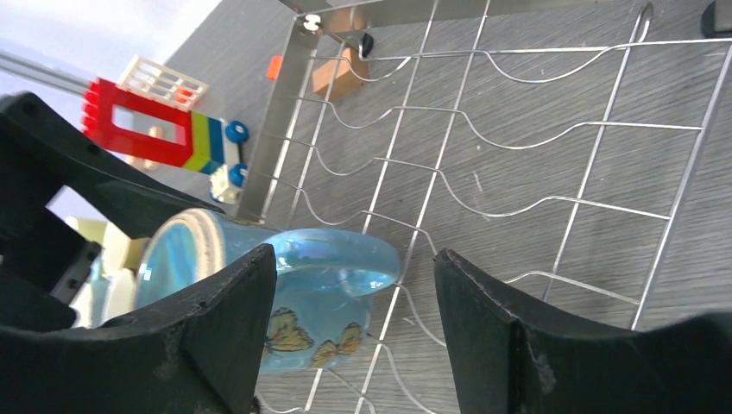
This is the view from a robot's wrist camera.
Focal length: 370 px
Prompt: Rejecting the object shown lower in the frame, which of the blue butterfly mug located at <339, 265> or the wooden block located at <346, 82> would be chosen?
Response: The wooden block.

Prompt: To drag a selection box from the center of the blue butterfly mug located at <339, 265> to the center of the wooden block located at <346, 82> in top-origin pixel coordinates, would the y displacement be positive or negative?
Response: Negative.

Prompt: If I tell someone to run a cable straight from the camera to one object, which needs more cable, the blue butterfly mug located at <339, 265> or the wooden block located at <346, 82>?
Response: The wooden block.

